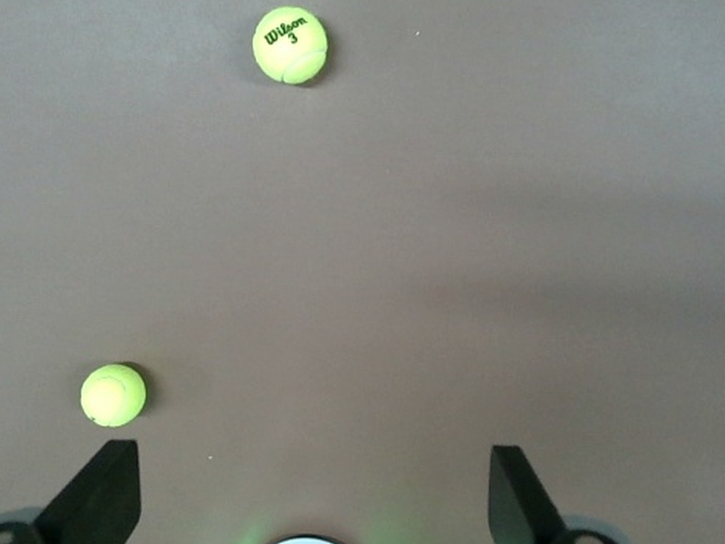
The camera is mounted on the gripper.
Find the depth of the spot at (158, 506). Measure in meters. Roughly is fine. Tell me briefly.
Estimated at 0.75 metres.

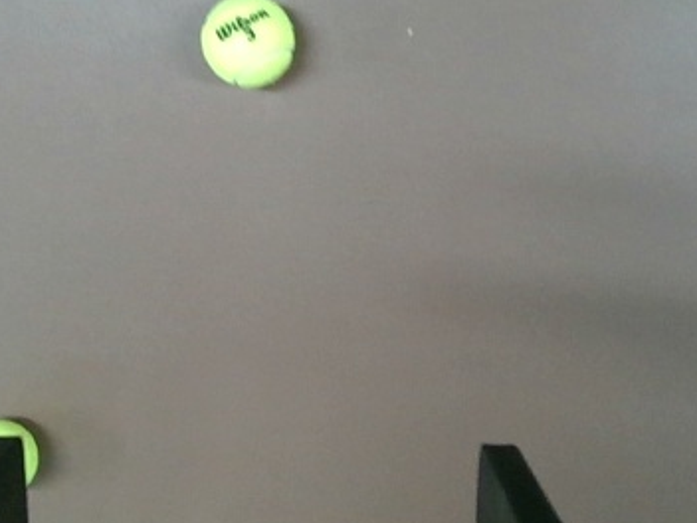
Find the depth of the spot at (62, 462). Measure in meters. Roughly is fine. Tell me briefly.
Estimated at 0.70 metres.

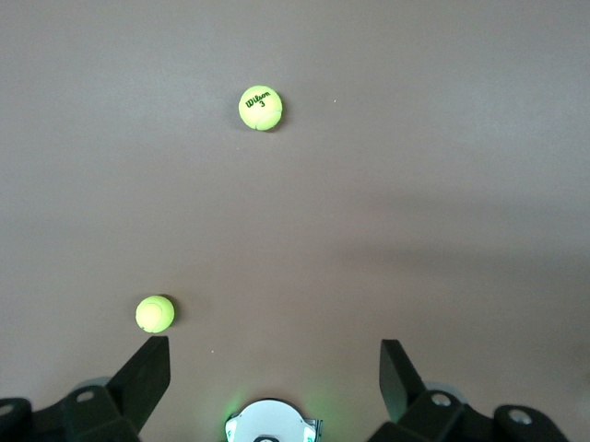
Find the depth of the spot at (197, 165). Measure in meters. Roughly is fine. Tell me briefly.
Estimated at 0.64 metres.

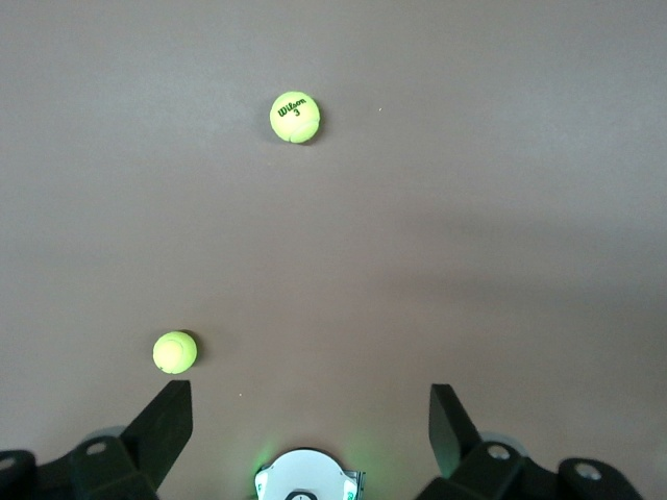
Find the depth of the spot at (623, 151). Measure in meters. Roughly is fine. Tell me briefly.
Estimated at 0.60 metres.

